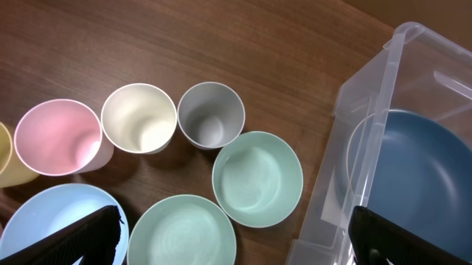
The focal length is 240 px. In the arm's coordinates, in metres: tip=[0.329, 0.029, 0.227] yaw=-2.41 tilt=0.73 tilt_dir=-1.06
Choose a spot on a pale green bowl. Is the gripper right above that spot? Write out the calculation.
Pale green bowl: pixel (182, 235)
Spot straight below the gripper: (201, 202)
Offset right in the picture ≈ -0.021 m
Offset up in the picture ≈ -0.043 m
Picture right, in the arm's axes = (cos(yaw), sin(yaw)) = (cos(-2.41), sin(-2.41)) = (-0.744, -0.668)
Picture up, in the arm's axes = (-sin(yaw), cos(yaw)) = (0.668, -0.744)
Move = offset right * picture right + offset up * picture up = -0.021 * (-0.744, -0.668) + (-0.043) * (0.668, -0.744) = (-0.013, 0.046) m
Target = tip + move = (0.329, 0.029) + (-0.013, 0.046) = (0.316, 0.075) m
Length of the move = sqrt((-0.013)^2 + 0.046^2) = 0.048 m
Lined up (within 0.02 m)? 0.048 >= 0.02, so no
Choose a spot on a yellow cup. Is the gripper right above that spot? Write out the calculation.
Yellow cup: pixel (17, 174)
Spot straight below the gripper: (201, 202)
Offset right in the picture ≈ -0.188 m
Offset up in the picture ≈ 0.026 m
Picture right, in the arm's axes = (cos(yaw), sin(yaw)) = (cos(-2.41), sin(-2.41)) = (-0.744, -0.668)
Picture up, in the arm's axes = (-sin(yaw), cos(yaw)) = (0.668, -0.744)
Move = offset right * picture right + offset up * picture up = -0.188 * (-0.744, -0.668) + 0.026 * (0.668, -0.744) = (0.157, 0.106) m
Target = tip + move = (0.329, 0.029) + (0.157, 0.106) = (0.486, 0.135) m
Length of the move = sqrt(0.157^2 + 0.106^2) = 0.189 m
Lined up (within 0.02 m)? 0.189 >= 0.02, so no
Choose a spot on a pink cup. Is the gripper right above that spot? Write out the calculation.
Pink cup: pixel (63, 146)
Spot straight below the gripper: (201, 202)
Offset right in the picture ≈ -0.171 m
Offset up in the picture ≈ 0.063 m
Picture right, in the arm's axes = (cos(yaw), sin(yaw)) = (cos(-2.41), sin(-2.41)) = (-0.744, -0.668)
Picture up, in the arm's axes = (-sin(yaw), cos(yaw)) = (0.668, -0.744)
Move = offset right * picture right + offset up * picture up = -0.171 * (-0.744, -0.668) + 0.063 * (0.668, -0.744) = (0.169, 0.067) m
Target = tip + move = (0.329, 0.029) + (0.169, 0.067) = (0.498, 0.096) m
Length of the move = sqrt(0.169^2 + 0.067^2) = 0.182 m
Lined up (within 0.02 m)? 0.182 >= 0.02, so no
